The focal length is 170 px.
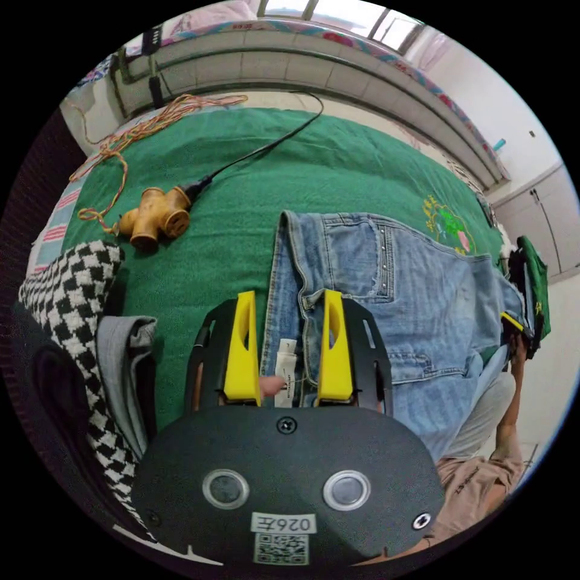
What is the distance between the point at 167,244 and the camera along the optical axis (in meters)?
0.211

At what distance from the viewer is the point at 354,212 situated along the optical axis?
249 mm

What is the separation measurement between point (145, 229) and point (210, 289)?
133 millimetres

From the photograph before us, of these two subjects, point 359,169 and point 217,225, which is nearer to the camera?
point 217,225

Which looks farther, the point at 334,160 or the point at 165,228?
the point at 334,160

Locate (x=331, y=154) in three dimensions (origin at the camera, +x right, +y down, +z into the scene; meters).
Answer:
(0.086, -0.309, 0.292)

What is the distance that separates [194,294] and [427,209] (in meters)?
0.557

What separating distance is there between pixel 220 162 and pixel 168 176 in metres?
0.110

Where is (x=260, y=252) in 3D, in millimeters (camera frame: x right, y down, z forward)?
(-44, -60, 229)

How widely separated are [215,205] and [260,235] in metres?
0.096

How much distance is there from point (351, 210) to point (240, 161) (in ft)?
0.743

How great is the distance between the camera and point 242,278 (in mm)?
219

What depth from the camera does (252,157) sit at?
26.2 cm

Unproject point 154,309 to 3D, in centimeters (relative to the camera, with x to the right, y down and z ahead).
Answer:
(-19.3, 1.9, 19.1)

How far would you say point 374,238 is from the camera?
24.4 centimetres

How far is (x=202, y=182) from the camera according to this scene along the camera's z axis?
216 mm

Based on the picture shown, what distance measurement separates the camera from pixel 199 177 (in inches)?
9.54

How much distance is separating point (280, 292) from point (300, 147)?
312 mm

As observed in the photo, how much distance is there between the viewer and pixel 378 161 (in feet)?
1.035

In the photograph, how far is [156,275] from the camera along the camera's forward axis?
20.0 cm
